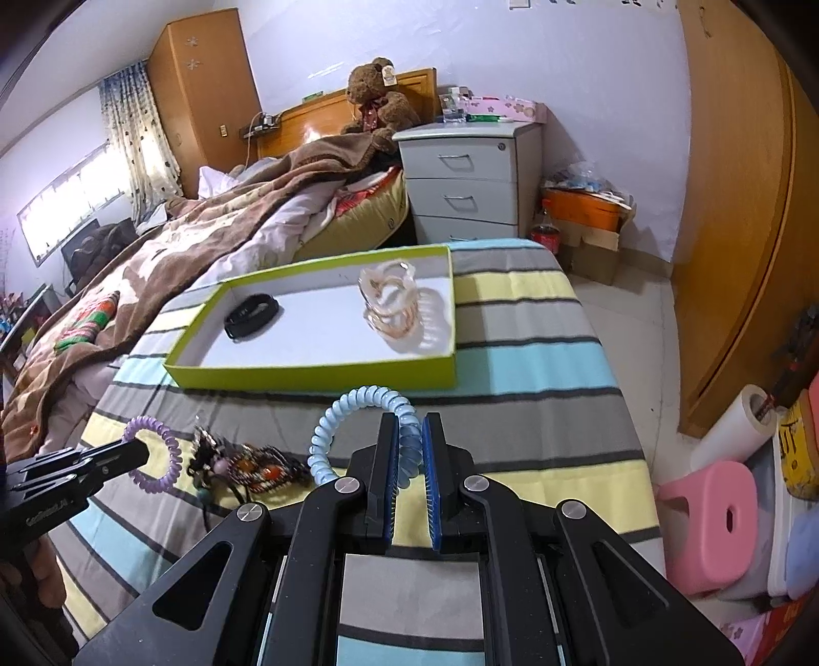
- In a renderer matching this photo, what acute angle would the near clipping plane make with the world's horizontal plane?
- Approximately 48 deg.
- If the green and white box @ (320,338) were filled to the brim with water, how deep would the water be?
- Approximately 1.2 inches.
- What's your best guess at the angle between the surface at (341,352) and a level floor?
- Approximately 1 deg.
